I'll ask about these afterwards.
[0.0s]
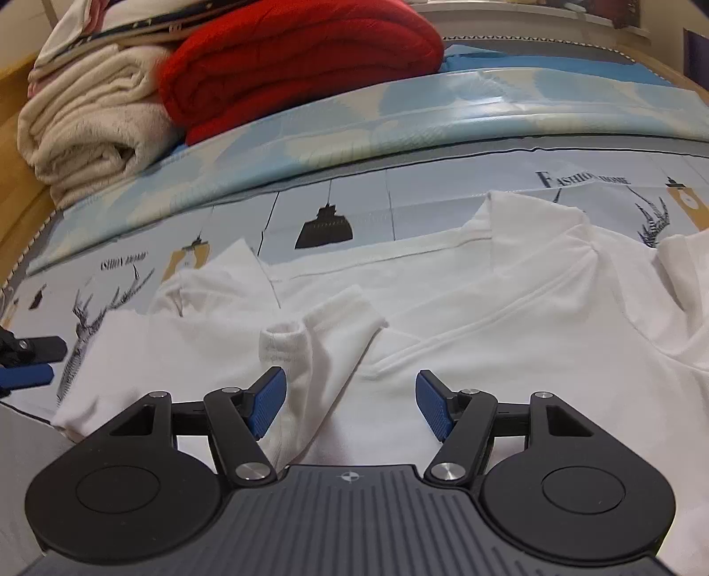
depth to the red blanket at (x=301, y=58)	492 millimetres
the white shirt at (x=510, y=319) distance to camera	211 millimetres
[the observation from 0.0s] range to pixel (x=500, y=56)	577 millimetres
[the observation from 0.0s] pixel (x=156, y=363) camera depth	255 millimetres
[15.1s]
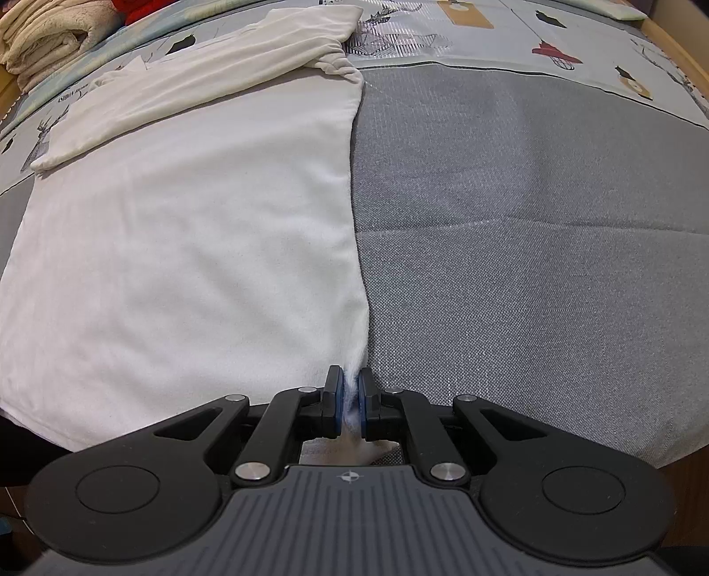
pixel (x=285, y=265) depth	194 millimetres
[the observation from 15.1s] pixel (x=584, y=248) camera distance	181 millimetres
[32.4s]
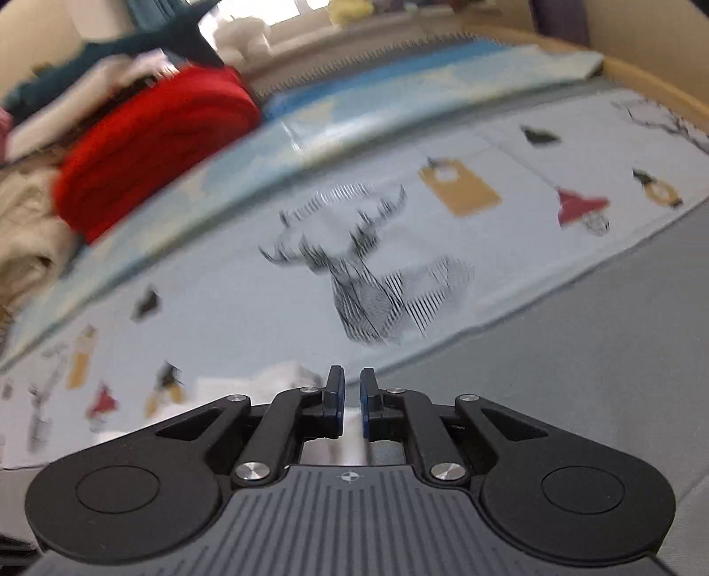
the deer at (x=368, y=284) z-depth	301 millimetres
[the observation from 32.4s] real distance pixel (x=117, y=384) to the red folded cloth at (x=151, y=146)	531 millimetres
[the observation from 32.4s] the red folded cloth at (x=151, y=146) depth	585 millimetres
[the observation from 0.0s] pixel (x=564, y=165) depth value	304 millimetres
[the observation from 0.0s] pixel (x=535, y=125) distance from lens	348 millimetres
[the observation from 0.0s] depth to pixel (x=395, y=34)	445 millimetres
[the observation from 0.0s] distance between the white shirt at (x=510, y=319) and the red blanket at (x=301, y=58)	571 millimetres
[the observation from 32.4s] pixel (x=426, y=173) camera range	386 millimetres
